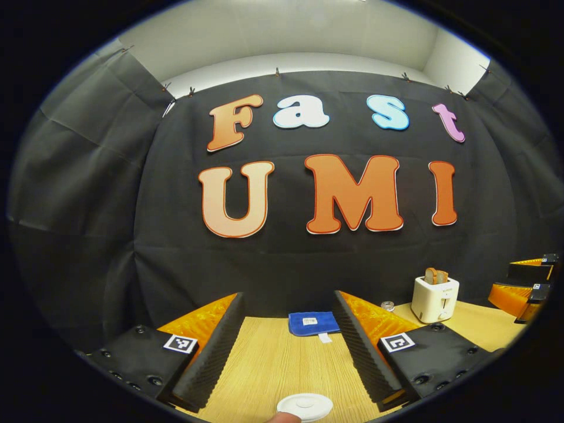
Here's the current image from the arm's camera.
Question: Distance of the spot at pixel column 181, row 332 from the lens in cm? Tell me briefly.
Answer: 7.4 centimetres, roughly.

Question: Let me know the depth of the spot at pixel column 306, row 79. Measure in cm. Tell me briefly.
Answer: 77.3 centimetres or so.

Question: Is the spot at pixel column 332, row 213 less than 47 centimetres away from where the picture was taken?
Answer: Nope.

Question: the depth at the spot at pixel column 167, row 147 in cm? Tell me briefly.
Answer: Depth: 74.0 centimetres.

Question: how far the spot at pixel column 373, row 237 from the spot at pixel column 306, row 79
Measure in cm. Tell me briefly.
Answer: Best guess: 95.6 centimetres.

Question: Is the gap between the camera and the spot at pixel column 204, row 254 smaller than 30 centimetres?
Answer: Nope.

